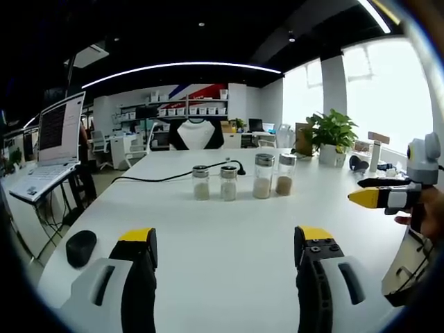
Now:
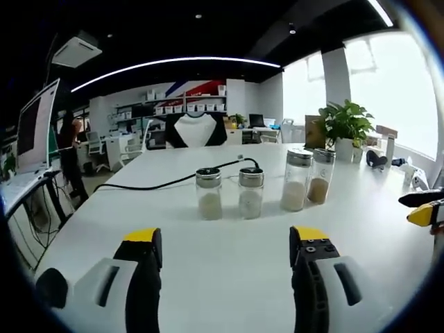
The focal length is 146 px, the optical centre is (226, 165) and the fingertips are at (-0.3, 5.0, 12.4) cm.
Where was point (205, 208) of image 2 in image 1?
[198, 193]
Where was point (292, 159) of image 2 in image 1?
[258, 161]
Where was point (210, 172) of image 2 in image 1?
[202, 168]
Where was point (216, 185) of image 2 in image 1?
[205, 176]
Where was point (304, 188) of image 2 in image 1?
[269, 182]
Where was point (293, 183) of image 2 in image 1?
[261, 178]
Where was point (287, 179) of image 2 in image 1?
[258, 176]
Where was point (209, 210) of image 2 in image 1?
[201, 194]
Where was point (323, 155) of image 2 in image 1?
[286, 159]
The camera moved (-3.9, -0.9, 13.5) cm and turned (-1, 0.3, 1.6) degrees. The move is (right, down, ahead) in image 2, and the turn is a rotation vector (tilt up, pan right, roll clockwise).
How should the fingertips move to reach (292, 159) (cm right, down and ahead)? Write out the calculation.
In image 1: (258, 161)
Lens distortion: too large to triangulate
Estimated depth ≈ 25.4 cm
Right of the camera ≈ 12.3 cm
Down from the camera ≈ -1.0 cm
Offset = (right, down, depth) - fingertips = (12.3, -1.0, 25.4) - (-0.3, 5.0, 12.4) = (12.6, -6.0, 13.0) cm
Would closing now pinch that exact spot? no
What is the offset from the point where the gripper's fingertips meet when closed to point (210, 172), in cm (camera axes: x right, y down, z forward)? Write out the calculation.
In image 1: (202, 168)
Lens distortion: too large to triangulate
Estimated depth ≈ 24.9 cm
Right of the camera = (x - centre x) × depth / focal length = (210 - 226) × 24.9 / 146 = -2.7 cm
Down from the camera = (y - centre y) × depth / focal length = (172 - 165) × 24.9 / 146 = 1.2 cm
Offset = (right, down, depth) - fingertips = (-2.7, 1.2, 24.9) - (-0.3, 5.0, 12.4) = (-2.4, -3.8, 12.5) cm
Would closing now pinch that exact spot? no
